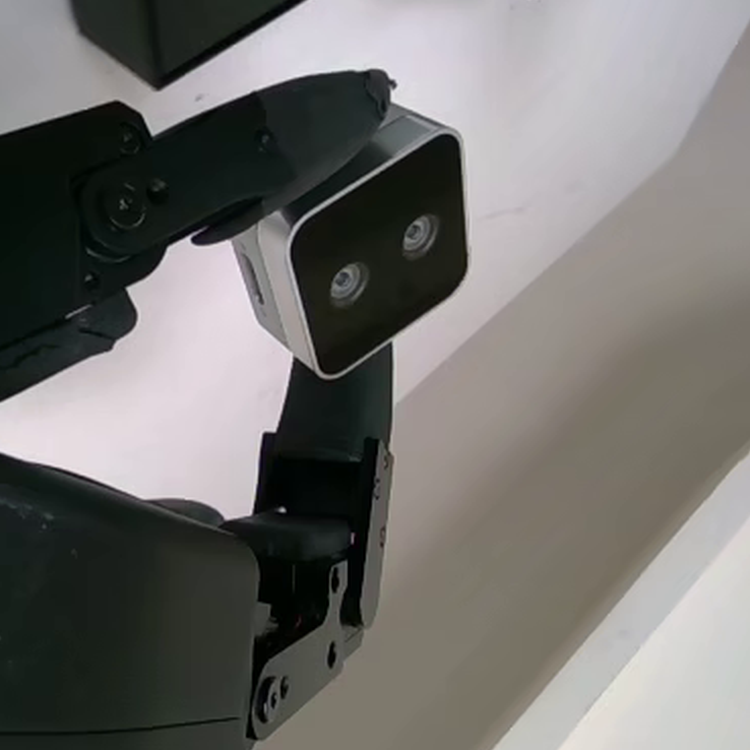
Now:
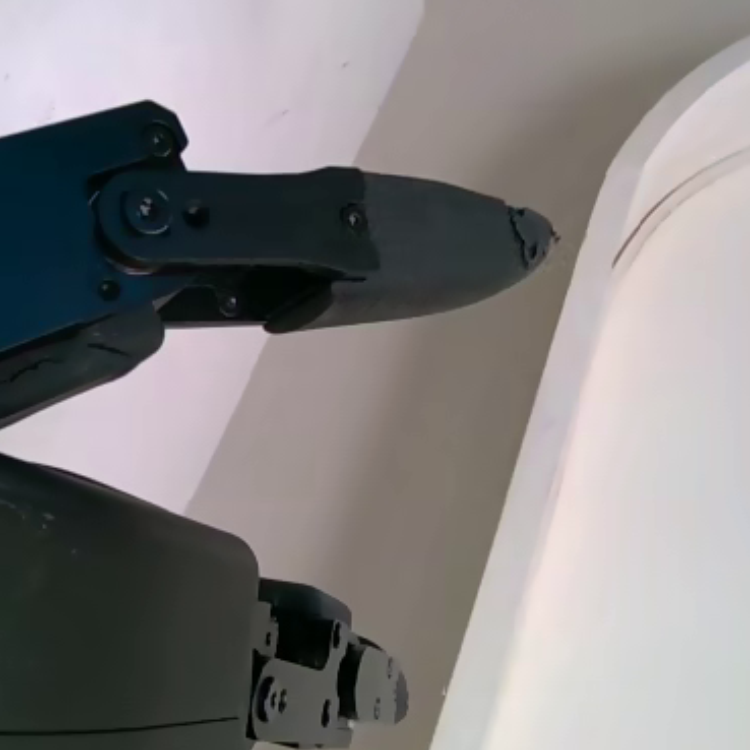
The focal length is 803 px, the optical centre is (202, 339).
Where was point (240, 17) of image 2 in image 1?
[504, 119]
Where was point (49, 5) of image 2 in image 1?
[329, 59]
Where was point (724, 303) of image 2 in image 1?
out of view
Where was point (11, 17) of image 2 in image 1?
[285, 62]
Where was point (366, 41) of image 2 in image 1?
[607, 173]
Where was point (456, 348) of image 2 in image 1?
[557, 521]
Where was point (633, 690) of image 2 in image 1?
out of view
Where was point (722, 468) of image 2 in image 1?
out of view
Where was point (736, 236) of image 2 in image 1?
out of view
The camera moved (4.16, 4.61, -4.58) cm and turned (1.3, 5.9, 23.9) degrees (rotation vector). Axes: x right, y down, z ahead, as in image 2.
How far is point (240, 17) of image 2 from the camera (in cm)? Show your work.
Same point in image 1: (504, 119)
Lens distortion: small
Corrected for the turn = (504, 119) rotated by (-1.3, -5.9, -23.9) degrees = (307, 60)
Disparity in x = 307 - 240 = 67 px
Pixels from centre = 307 - 202 = 105 px
Depth = (focal length * move right - pixels from centre * move ahead) / disparity = (803 * 4.16 - 105 * (-4.58)) / 67 = (3340.48 - (-480.9)) / 67 = 3821.38 / 67 = 57.0 cm
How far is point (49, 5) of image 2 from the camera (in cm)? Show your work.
Same point in image 1: (329, 59)
Lens distortion: small
Corrected for the turn = (329, 59) rotated by (-1.3, -5.9, -23.9) degrees = (128, 70)
Disparity in x = 128 - 49 = 79 px
Pixels from centre = 128 - 202 = -74 px
Depth = (focal length * move right - pixels from centre * move ahead) / disparity = (803 * 4.16 - (-74) * (-4.58)) / 79 = (3340.48 - 338.92) / 79 = 3001.56 / 79 = 38.0 cm
